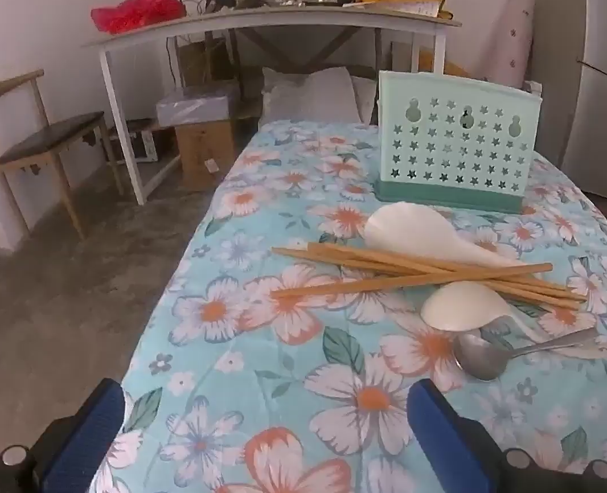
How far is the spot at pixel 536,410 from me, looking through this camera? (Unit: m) 0.167 metres.
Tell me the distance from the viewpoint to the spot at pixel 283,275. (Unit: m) Roughly 0.262 metres from the viewpoint.
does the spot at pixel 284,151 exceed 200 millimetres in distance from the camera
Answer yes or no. Yes.
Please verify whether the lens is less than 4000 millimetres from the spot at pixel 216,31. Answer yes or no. Yes.
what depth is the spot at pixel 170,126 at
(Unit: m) About 1.237 metres from the camera.
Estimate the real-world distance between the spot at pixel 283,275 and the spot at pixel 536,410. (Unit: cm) I get 20.5 centimetres.
